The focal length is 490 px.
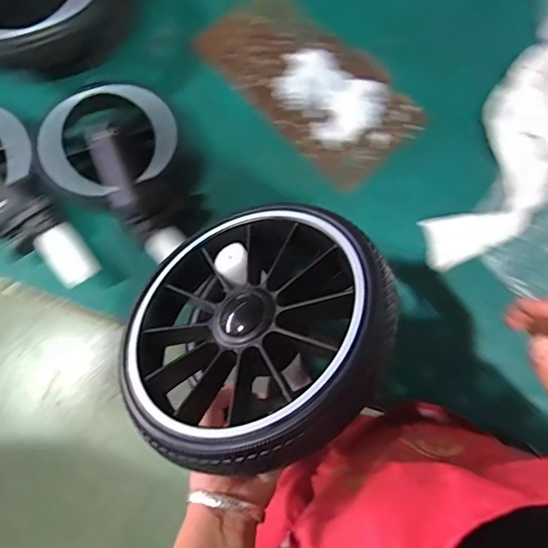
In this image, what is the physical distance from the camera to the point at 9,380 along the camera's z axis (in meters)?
1.24

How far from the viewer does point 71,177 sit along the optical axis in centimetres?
56.8

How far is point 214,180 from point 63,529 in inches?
42.62

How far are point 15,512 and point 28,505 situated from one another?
3.0 centimetres

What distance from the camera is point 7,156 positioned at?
22.99 inches

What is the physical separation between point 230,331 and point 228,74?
40.5 cm

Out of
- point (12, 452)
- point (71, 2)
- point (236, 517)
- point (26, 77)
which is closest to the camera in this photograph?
point (236, 517)

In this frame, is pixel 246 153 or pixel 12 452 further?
pixel 12 452

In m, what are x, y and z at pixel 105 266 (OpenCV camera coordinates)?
(-0.202, -0.009, 0.583)

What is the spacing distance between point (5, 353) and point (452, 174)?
3.784 ft

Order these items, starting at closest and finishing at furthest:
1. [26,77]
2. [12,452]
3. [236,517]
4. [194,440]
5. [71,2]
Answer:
[194,440]
[236,517]
[71,2]
[26,77]
[12,452]

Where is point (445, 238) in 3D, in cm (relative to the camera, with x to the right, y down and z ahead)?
(21.0, -4.4, 59.4)

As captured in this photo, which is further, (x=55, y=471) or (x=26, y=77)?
(x=55, y=471)

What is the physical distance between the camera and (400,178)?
0.62 m

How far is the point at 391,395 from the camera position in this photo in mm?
557

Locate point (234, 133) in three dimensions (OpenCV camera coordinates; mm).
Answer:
(-52, -184, 635)

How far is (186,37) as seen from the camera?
0.66 metres

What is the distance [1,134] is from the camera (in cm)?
58.6

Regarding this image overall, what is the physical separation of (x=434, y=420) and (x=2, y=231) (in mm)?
535

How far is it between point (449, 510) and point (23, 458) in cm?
128.5

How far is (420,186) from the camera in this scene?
616mm

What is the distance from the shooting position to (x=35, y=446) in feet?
4.10

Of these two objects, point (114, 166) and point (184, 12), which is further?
point (184, 12)
